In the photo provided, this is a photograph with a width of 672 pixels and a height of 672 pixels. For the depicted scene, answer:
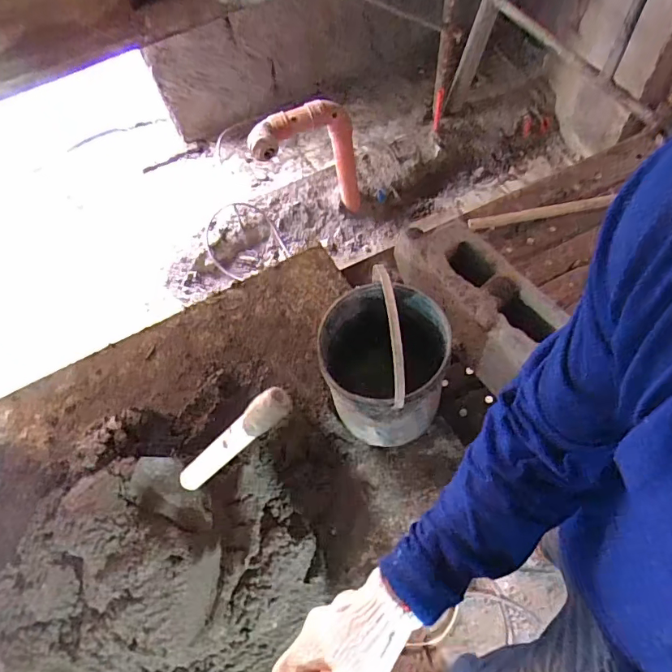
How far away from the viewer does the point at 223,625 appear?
1.906ft

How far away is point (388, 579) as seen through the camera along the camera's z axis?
418 mm

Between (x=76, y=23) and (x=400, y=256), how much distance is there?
0.547m

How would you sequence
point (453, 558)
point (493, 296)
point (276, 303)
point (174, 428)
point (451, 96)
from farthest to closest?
point (451, 96), point (276, 303), point (174, 428), point (493, 296), point (453, 558)

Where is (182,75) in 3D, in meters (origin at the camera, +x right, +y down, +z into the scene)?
(-0.516, -0.875, 1.598)

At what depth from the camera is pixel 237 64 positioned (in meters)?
1.639

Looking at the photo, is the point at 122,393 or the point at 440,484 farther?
the point at 122,393

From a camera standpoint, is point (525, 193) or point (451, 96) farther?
point (451, 96)

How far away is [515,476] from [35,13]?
74.6 cm

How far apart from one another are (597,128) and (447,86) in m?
0.523

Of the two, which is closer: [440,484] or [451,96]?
[440,484]

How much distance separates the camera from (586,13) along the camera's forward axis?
142.0 centimetres

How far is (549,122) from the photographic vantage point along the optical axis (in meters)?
1.738

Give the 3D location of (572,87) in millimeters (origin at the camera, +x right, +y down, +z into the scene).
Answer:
(812, -854, 1637)

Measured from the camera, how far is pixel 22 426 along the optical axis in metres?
0.812

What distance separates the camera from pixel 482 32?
5.024 ft

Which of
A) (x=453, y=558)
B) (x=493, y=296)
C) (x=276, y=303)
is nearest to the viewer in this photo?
(x=453, y=558)

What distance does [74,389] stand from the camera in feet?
2.759

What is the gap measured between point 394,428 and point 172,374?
1.351 ft

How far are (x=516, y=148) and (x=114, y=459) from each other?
5.566ft

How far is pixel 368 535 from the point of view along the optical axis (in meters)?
0.689

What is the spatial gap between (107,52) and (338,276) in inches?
19.49

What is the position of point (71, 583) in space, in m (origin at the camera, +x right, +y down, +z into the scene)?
(-0.341, 0.319, 0.615)
